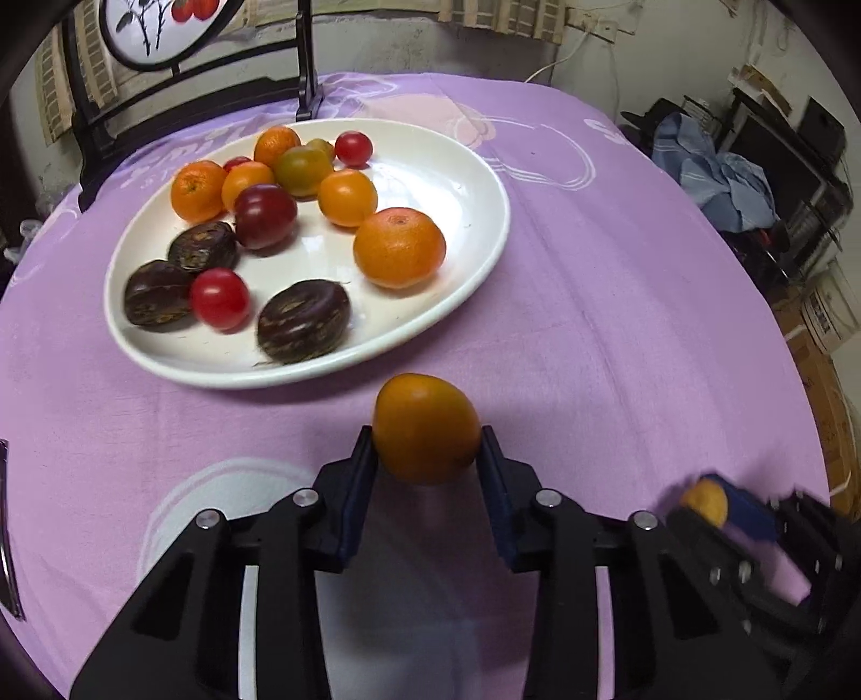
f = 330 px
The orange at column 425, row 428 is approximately 36 mm in width.
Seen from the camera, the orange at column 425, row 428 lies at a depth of 99 mm.
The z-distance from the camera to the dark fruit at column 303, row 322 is 118 mm.
